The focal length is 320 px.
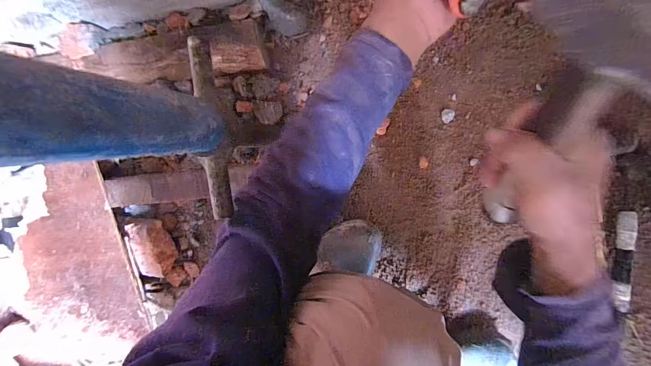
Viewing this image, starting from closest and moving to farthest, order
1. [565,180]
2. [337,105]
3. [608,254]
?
1. [565,180]
2. [337,105]
3. [608,254]

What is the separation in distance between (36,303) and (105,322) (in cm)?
11.6

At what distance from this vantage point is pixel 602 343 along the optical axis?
259 millimetres

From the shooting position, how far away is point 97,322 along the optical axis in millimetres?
564

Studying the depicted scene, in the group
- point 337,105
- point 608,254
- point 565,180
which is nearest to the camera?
point 565,180

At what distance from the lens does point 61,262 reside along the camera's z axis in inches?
21.06

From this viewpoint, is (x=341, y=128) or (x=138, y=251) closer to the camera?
(x=341, y=128)

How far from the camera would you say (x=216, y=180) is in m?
0.281

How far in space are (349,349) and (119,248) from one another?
1.692 feet

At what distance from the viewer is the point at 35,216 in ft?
1.697

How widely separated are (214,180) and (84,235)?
40.2 cm

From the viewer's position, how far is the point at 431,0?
0.264 meters

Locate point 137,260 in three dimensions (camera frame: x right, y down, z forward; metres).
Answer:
(-0.339, 0.139, 0.575)

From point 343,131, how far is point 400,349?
0.585 ft

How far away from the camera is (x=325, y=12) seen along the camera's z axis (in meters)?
0.523

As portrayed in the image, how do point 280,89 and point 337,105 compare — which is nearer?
point 337,105

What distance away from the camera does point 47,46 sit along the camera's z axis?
545mm

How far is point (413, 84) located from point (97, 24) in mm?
534

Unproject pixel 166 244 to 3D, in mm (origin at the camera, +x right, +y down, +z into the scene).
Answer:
(-297, 116, 597)

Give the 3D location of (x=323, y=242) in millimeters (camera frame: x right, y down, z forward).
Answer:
(-3, 103, 549)

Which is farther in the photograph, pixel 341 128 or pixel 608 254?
pixel 608 254

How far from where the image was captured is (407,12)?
0.845 feet

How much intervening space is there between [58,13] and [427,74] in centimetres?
57.9
